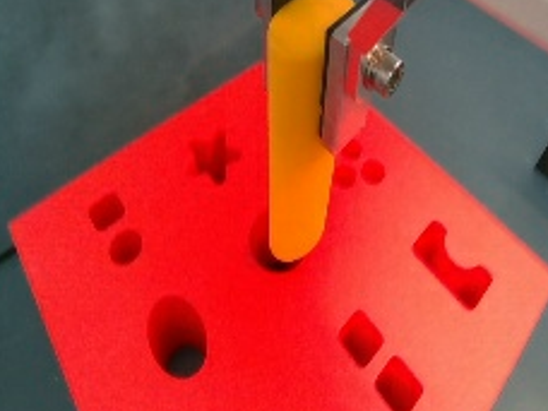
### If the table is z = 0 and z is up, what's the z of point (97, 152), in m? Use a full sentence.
Point (97, 152) is 0.020m above the table.

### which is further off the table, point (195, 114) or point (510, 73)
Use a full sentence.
The one that's higher is point (195, 114).

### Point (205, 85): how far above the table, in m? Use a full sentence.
Measured up from the table, point (205, 85) is at 0.021m.

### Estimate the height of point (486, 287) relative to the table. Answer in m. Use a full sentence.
Relative to the table, the height of point (486, 287) is 0.045m.

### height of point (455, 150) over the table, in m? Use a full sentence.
Point (455, 150) is 0.000m above the table.

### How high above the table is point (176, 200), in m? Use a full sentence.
Relative to the table, the height of point (176, 200) is 0.050m.

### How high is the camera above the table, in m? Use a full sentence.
The lens's height over the table is 0.235m.

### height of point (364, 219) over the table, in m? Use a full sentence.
Relative to the table, the height of point (364, 219) is 0.050m.

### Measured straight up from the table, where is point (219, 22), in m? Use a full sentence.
Point (219, 22) is 0.047m above the table.

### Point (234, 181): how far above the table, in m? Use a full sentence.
Point (234, 181) is 0.050m above the table.

